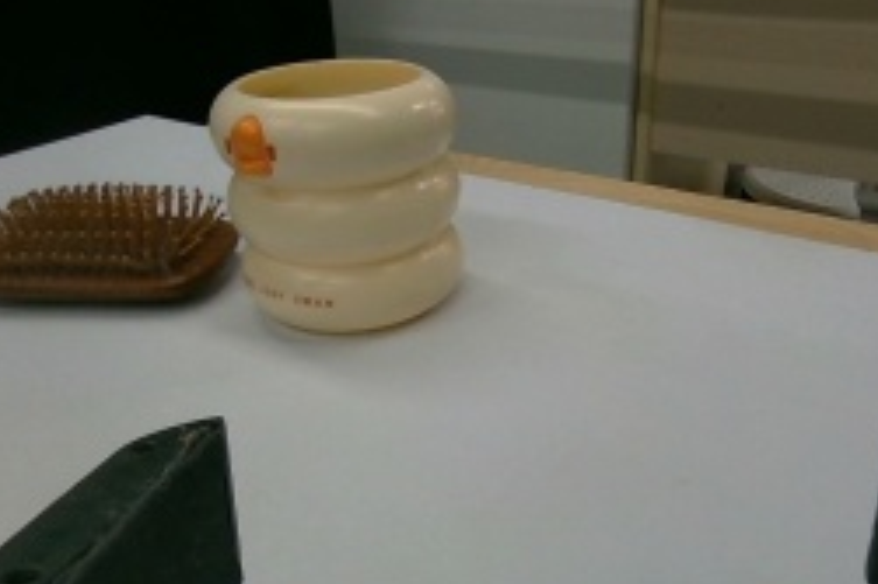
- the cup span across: 3.8 in
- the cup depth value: 11.2 in
